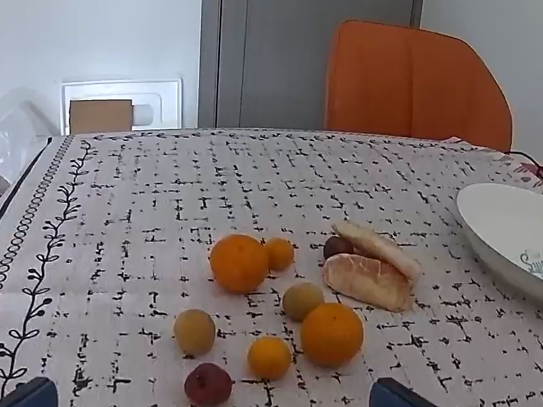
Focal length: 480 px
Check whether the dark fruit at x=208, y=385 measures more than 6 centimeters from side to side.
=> No
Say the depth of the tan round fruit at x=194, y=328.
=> About 29 centimeters
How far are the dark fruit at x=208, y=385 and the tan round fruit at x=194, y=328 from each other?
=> About 5 centimeters
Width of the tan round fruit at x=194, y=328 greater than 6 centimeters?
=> No
